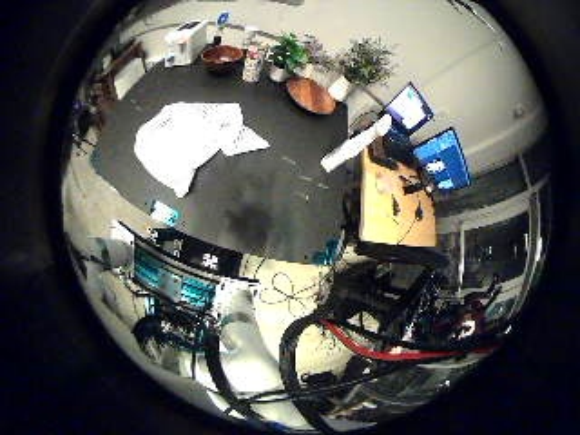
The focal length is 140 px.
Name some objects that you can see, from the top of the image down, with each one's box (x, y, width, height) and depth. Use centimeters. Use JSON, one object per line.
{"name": "brown wooden bowl", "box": [286, 78, 49, 36], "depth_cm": 58.8}
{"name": "computer monitor", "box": [384, 83, 49, 53], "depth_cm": 61.0}
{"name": "wooden desk", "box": [359, 149, 76, 97], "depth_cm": 64.8}

